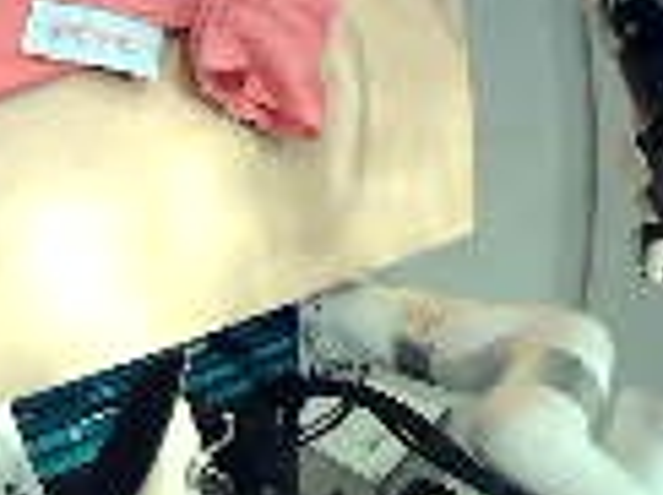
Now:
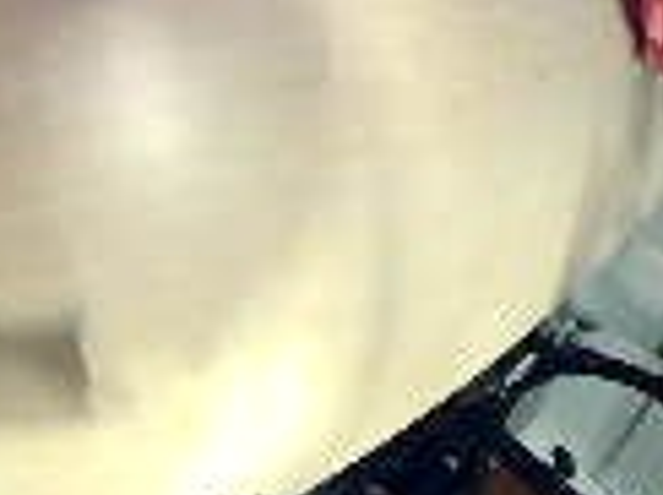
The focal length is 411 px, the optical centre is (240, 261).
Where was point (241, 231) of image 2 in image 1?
out of view
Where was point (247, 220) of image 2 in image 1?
out of view
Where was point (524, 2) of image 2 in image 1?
[44, 127]
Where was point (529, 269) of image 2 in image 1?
[130, 278]
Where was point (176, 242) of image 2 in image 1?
out of view
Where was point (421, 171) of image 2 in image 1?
out of view
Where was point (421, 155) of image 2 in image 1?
out of view
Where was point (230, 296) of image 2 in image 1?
out of view
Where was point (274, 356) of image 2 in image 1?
out of view
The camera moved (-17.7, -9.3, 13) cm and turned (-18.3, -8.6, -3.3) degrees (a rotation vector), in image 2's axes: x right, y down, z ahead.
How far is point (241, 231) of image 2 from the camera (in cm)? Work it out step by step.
In image 1: out of view, so can't triangulate
Depth by eye ≈ 8.4 cm
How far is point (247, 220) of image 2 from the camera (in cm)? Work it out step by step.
In image 1: out of view, so can't triangulate
Depth by eye ≈ 8.4 cm
